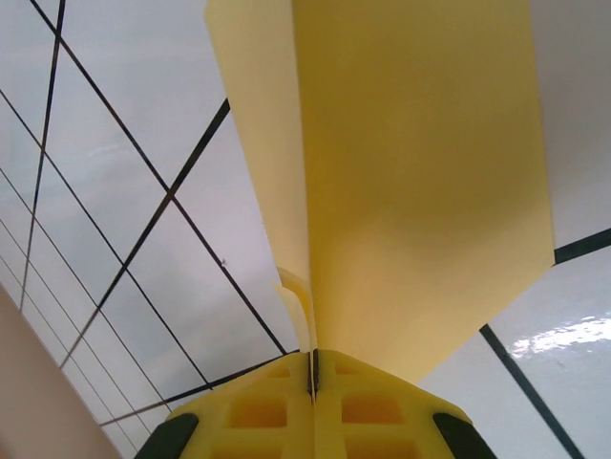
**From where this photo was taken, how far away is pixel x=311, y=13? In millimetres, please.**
I'd say 106 mm.

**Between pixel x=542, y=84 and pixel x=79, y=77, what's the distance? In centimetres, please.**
Roughly 20.9 cm in a straight line.

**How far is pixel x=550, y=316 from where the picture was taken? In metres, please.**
Close to 0.104 m.

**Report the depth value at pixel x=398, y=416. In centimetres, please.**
6.5 cm from the camera.

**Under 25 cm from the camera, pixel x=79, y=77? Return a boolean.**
true

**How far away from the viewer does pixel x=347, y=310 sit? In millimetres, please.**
Roughly 143 mm.

